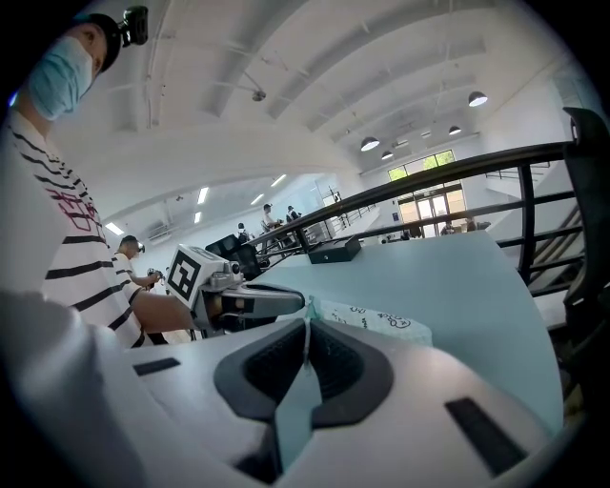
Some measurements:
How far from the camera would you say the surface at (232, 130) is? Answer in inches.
101 in
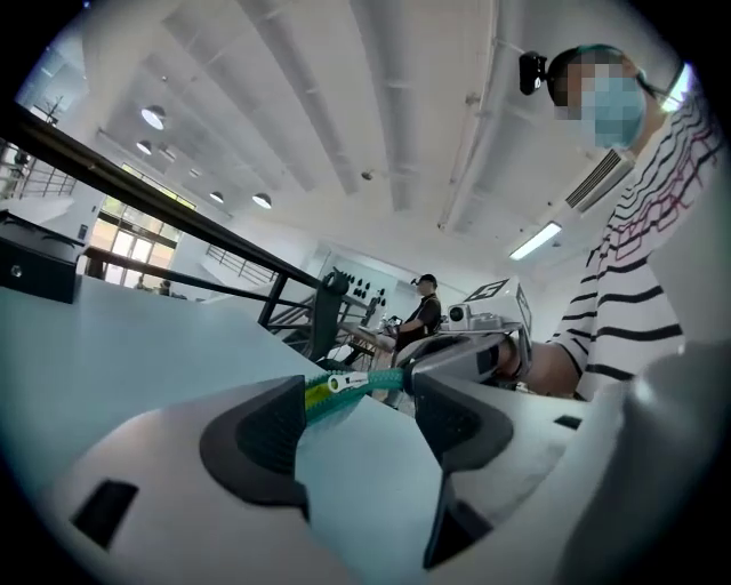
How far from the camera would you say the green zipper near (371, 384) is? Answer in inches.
4 in
